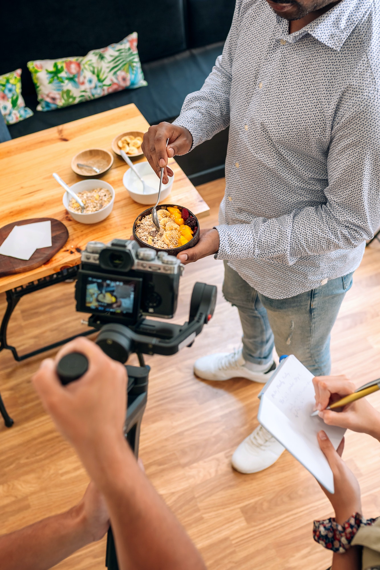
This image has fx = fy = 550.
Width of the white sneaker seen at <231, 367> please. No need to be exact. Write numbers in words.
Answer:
eighty-nine millimetres
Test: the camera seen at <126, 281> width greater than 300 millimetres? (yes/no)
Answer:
no
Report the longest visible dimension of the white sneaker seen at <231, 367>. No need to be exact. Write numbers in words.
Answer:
two hundred thirty-five millimetres
